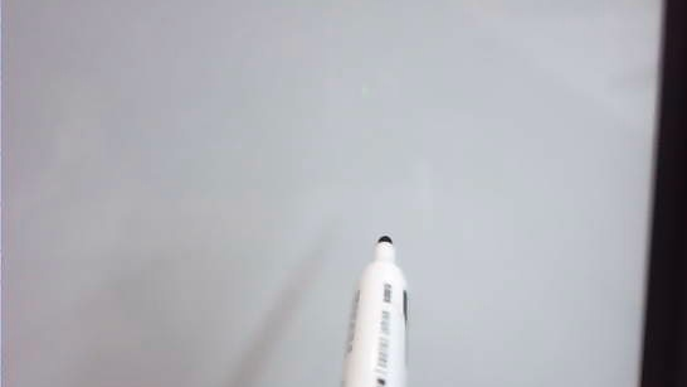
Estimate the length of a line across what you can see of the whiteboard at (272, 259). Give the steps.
Physical span ~ 34.8 cm
Endpoints: (8, 259), (647, 259)
Span in pixels = 647 - 8 = 639 px
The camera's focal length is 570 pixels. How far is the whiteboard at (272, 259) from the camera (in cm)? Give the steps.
Distance = focal length * physical span / span in pixels = 570 * 34.8 / 639 = 31.0 cm
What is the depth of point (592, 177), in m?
0.293
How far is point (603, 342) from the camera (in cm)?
34.4
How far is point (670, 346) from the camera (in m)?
0.334
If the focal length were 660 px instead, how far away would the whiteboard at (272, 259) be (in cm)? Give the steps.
Distance = focal length * physical span / span in pixels = 660 * 34.8 / 639 = 35.9 cm
